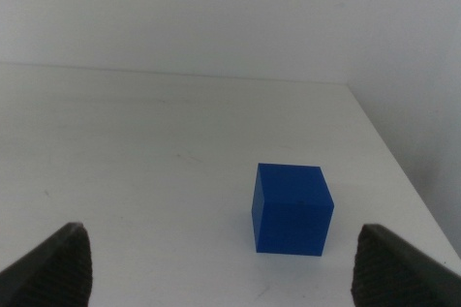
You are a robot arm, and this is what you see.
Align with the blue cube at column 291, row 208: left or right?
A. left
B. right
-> B. right
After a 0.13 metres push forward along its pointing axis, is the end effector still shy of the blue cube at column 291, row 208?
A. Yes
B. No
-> A. Yes
